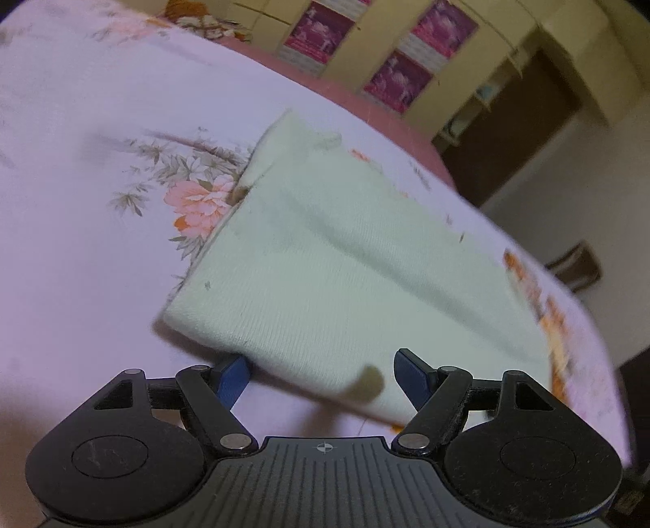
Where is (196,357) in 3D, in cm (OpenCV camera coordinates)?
(-7.0, 3.9, 14.9)

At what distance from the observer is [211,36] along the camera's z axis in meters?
1.227

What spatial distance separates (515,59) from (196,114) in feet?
10.516

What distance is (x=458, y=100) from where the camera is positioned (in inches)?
79.39

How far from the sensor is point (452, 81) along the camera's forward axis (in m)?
1.899

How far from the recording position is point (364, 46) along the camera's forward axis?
1800mm

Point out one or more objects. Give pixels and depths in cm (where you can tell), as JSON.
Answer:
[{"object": "pale green cloth", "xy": [325, 260]}, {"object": "flowered bed cover", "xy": [81, 171], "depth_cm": 15.6}, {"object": "chair", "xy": [577, 264], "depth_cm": 184.5}]

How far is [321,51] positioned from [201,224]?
2431mm

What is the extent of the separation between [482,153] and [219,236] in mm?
3393

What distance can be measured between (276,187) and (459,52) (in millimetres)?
2521

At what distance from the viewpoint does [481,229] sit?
0.522m

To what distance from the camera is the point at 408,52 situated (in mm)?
1787

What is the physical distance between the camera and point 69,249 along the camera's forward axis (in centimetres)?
13.0

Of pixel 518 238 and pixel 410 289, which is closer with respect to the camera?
pixel 410 289

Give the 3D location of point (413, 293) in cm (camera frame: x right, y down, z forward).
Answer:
(7.2, 0.7, 24.8)

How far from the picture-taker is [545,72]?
6.217 ft

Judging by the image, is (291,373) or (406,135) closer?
(291,373)

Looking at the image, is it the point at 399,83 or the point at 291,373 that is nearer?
the point at 291,373
